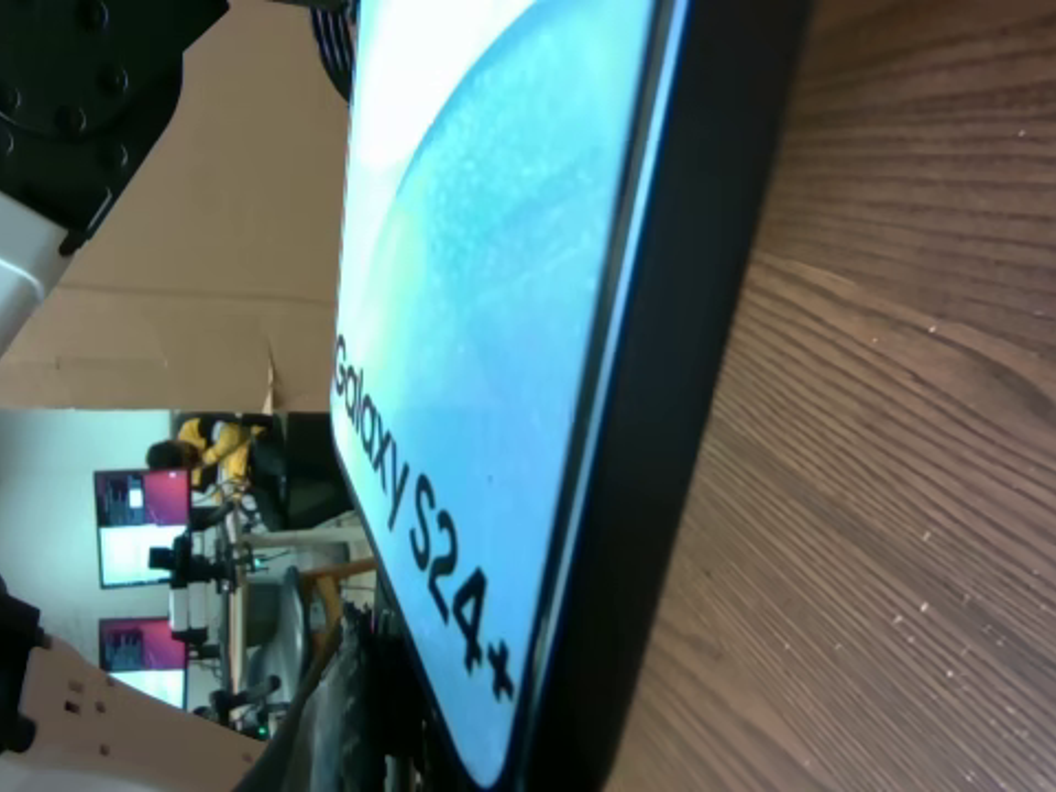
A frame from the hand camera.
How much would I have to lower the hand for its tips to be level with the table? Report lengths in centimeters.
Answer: 19.2 cm
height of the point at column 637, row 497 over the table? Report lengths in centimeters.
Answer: 19.9 cm
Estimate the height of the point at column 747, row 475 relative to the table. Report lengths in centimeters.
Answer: 0.0 cm
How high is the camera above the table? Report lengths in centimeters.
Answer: 22.5 cm
